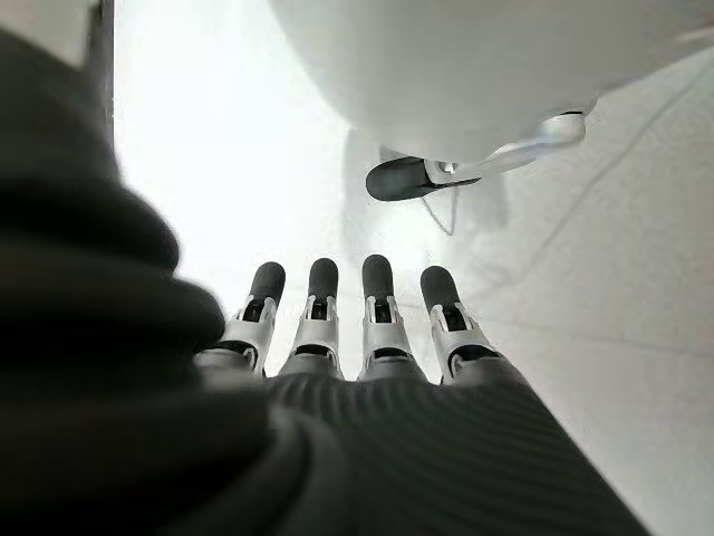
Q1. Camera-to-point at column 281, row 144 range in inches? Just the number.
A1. 18.6

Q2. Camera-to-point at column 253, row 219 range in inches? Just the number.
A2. 20.2

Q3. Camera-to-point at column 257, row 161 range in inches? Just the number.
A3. 19.5

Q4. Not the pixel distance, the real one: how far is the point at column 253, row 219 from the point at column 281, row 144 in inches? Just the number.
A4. 4.7

